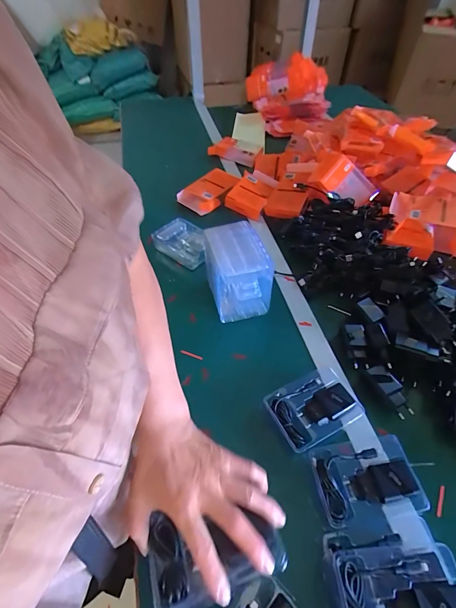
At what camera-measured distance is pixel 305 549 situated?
374 mm

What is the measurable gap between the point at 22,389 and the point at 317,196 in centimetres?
75.0

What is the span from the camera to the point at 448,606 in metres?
0.299

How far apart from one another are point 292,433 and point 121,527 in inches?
9.05

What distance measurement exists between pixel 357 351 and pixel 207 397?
25.7 centimetres

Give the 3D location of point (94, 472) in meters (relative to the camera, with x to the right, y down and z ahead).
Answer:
(-0.078, 0.098, 0.189)

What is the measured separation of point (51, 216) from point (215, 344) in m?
0.412

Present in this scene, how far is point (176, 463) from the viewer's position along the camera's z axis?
0.314 meters

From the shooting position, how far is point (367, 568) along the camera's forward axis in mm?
317

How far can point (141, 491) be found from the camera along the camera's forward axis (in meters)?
0.313

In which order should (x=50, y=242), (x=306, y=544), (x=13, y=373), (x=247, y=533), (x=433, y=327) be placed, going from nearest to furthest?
(x=13, y=373), (x=50, y=242), (x=247, y=533), (x=306, y=544), (x=433, y=327)

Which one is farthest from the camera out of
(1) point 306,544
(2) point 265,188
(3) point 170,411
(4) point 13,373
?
(2) point 265,188

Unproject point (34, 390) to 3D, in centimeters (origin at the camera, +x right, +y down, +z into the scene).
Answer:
(-8.9, 4.0, 14.8)

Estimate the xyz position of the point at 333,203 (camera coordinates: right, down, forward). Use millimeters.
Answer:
(251, -239, 764)

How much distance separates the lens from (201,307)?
617mm

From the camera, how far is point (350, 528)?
366mm

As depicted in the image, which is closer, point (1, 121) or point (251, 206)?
point (1, 121)

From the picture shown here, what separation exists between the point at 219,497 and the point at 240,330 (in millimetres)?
307

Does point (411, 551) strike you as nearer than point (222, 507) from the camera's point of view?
No

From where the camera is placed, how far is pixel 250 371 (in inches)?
20.44

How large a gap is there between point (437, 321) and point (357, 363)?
139 mm

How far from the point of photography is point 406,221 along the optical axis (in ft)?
2.212
